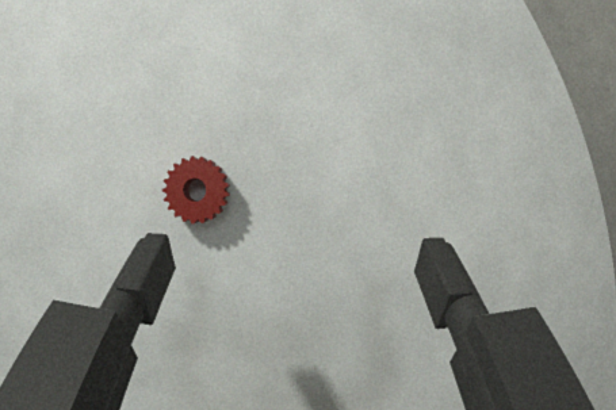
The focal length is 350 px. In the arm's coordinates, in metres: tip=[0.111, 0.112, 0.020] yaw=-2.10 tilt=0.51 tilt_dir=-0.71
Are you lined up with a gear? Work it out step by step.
Gear: at (182, 190)
Going straight down, the gripper lands at: (281, 232)
Gap right in the picture ≈ -0.057 m
Gap up in the picture ≈ 0.024 m
Picture right, in the arm's axes = (cos(yaw), sin(yaw)) = (cos(-2.10), sin(-2.10)) = (-0.505, -0.863)
Picture up, in the arm's axes = (-sin(yaw), cos(yaw)) = (0.863, -0.505)
Move = gap right × picture right + gap up × picture up = -0.057 × (-0.505, -0.863) + 0.024 × (0.863, -0.505) = (0.049, 0.037) m
Goal = tip + move = (0.111, 0.112) + (0.049, 0.037) = (0.160, 0.149) m
Length of the move = √(0.049² + 0.037²) = 0.061 m
Lined up (within 0.02 m)? 0.061 ≥ 0.02, so no
